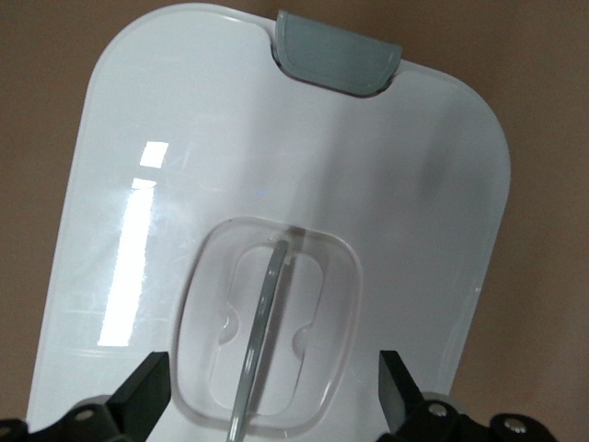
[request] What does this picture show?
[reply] A shiny white plastic lid or container top with a grey tab at one edge and a clear recessed panel crossed by a grey bar sits on a brown surface, with two black gripper fingers at the bottom of the view.
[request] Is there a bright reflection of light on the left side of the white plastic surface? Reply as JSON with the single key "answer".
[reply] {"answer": "yes"}
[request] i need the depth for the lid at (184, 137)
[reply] 217 mm.
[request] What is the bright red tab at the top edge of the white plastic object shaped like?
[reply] The tab is grey, not red, and it is roughly rectangular with rounded lower corners.
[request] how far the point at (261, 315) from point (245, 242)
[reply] 47 mm.
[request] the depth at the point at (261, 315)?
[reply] 226 mm.
